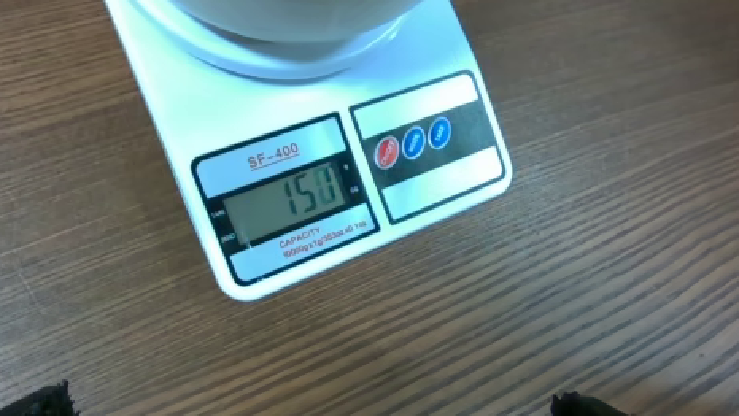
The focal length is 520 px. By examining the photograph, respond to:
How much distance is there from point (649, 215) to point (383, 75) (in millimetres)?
176

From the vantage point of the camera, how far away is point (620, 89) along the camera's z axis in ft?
1.031

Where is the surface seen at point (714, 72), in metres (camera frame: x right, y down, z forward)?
(0.215, -0.084, 0.343)

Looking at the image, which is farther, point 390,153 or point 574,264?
point 574,264

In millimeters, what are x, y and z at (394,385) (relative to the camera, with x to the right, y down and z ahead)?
(11, 81, 232)

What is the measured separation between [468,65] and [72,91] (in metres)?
0.179

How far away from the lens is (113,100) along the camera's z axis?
0.216m

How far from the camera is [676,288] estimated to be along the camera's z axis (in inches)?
11.74

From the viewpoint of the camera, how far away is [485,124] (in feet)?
0.836

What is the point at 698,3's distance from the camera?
351mm

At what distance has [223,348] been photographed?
0.210 metres

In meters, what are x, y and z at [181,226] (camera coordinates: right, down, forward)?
(-0.080, 0.008, 0.215)

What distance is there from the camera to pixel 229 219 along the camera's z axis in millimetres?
205

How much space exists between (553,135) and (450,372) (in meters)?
0.140

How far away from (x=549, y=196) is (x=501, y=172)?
0.137 feet

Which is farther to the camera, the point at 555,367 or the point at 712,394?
the point at 712,394

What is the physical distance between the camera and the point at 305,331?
0.224 m

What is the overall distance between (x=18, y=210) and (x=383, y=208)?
0.151m

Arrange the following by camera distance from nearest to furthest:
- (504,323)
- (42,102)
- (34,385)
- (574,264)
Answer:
(34,385), (42,102), (504,323), (574,264)

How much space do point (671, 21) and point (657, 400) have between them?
22.9cm

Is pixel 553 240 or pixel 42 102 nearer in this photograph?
pixel 42 102

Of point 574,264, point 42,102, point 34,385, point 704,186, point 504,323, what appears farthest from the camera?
point 704,186

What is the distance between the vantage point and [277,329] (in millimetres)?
220
